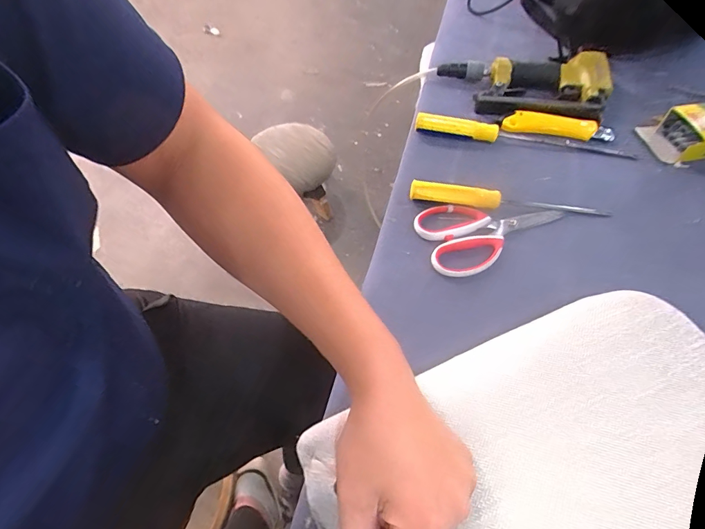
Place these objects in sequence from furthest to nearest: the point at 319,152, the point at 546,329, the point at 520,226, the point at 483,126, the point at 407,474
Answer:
the point at 319,152, the point at 483,126, the point at 520,226, the point at 546,329, the point at 407,474

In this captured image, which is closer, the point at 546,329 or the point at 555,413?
the point at 555,413

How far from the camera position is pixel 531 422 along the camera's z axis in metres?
0.326

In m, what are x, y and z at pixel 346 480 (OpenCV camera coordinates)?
(-0.004, 0.147, 0.272)

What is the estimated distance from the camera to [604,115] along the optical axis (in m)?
0.587

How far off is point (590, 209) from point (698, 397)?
261 mm

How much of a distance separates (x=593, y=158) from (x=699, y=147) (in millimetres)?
145

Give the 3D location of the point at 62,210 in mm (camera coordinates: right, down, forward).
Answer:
(-156, -29, 216)

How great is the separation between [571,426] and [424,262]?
0.729 feet

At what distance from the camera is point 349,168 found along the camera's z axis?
5.333 feet

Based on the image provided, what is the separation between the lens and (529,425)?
1.066 feet

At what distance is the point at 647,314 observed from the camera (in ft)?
1.220

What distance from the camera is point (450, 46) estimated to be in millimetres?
768

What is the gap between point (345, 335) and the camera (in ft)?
0.948

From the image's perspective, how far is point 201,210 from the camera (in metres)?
0.331

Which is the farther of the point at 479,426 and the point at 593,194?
the point at 593,194

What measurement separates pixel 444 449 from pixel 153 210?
1.401m

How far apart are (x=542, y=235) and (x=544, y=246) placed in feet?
0.066

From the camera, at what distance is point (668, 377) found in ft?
1.106

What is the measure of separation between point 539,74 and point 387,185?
96.5 cm

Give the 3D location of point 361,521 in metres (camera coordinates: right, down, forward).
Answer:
(0.006, 0.171, 0.268)

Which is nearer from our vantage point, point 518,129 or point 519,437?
point 519,437

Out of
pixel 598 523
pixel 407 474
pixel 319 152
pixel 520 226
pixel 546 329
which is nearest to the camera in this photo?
pixel 407 474
